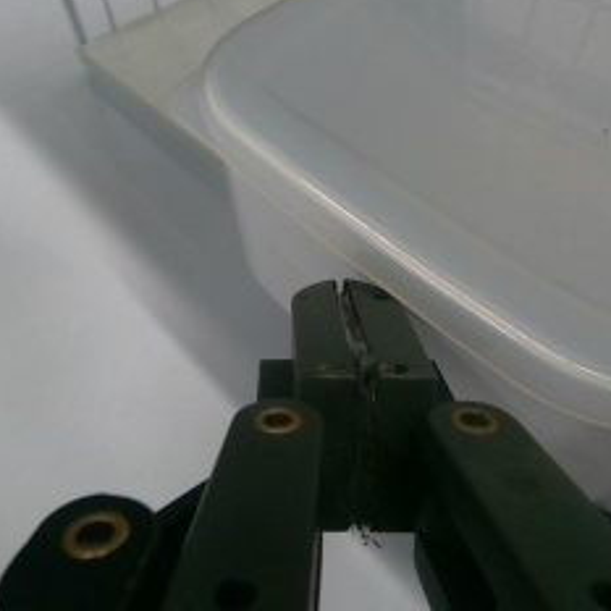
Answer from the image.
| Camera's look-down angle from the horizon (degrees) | 56 |
